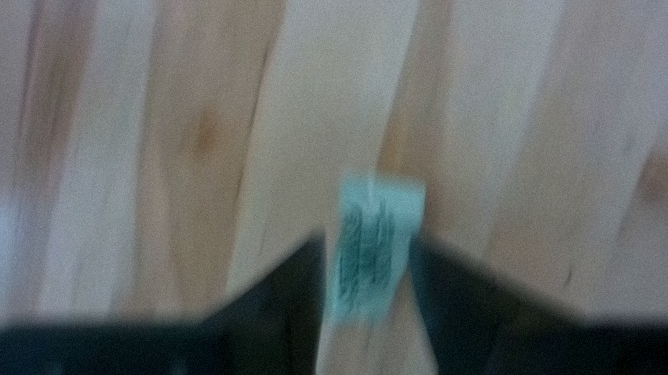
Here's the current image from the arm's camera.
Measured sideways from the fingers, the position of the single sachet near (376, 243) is 0.3 centimeters to the right.
